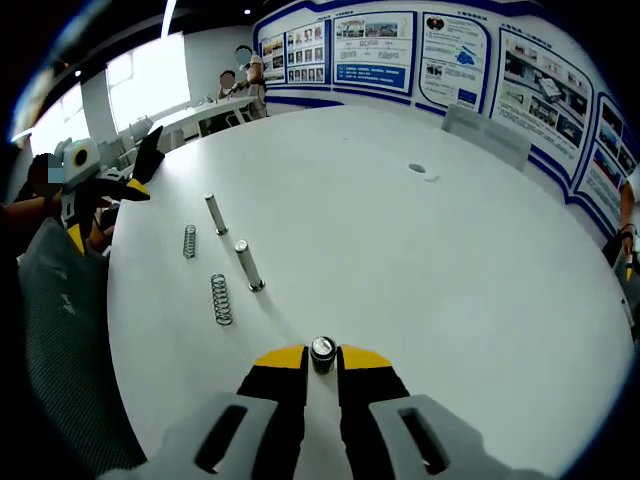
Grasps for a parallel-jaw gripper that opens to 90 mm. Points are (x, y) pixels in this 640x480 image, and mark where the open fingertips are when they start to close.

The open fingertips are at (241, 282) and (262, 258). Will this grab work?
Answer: Yes

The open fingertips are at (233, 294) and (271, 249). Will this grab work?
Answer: Yes

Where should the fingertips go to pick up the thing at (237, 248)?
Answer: [[233, 275], [266, 261]]

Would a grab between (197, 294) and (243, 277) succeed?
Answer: No

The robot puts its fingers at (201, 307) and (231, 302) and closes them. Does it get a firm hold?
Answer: Yes

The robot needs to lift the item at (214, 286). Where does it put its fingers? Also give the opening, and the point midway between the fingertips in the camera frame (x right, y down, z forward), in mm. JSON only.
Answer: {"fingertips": [[210, 331], [224, 270]], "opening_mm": 71, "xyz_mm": [-106, 51, 185]}

